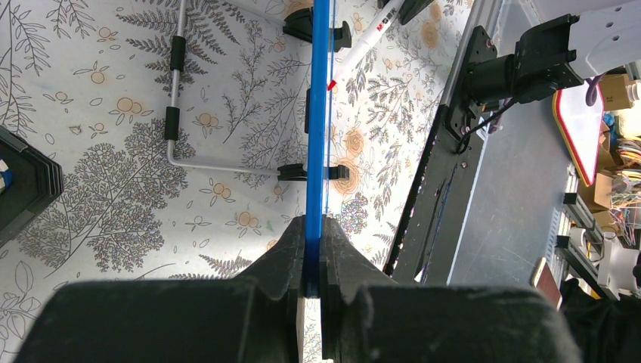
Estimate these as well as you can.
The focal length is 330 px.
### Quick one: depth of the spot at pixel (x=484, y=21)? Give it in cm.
55.5 cm

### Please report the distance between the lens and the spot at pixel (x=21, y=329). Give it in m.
0.209 m

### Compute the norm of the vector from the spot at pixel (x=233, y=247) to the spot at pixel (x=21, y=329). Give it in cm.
14.7 cm

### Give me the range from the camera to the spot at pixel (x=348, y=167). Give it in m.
0.374 m

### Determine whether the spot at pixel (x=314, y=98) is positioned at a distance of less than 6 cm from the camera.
no

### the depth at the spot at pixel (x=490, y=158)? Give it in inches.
22.2 in

